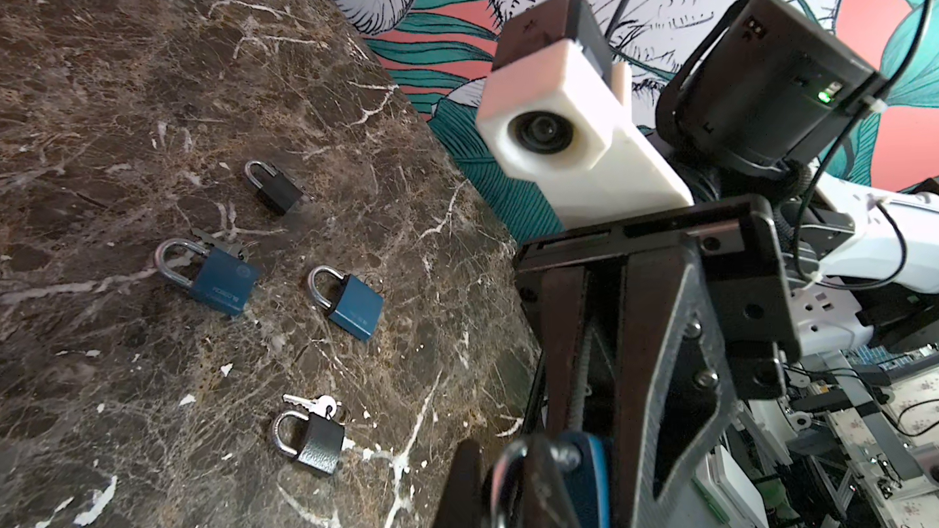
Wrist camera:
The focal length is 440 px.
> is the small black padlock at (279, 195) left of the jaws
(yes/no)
Yes
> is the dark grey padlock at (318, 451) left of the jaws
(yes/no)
Yes
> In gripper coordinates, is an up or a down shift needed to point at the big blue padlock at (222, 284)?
Down
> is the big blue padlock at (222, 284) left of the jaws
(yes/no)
Yes
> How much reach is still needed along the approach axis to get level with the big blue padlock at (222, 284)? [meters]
~0.193 meters
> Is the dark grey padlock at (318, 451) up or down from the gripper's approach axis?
Down
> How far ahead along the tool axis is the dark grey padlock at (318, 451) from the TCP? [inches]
~5.5 inches
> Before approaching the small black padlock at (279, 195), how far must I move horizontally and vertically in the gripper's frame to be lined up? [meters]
0.190 meters left, then 0.076 meters down
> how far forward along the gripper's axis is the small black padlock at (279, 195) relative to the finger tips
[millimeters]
~294 millimeters
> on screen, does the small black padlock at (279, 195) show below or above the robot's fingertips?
Above
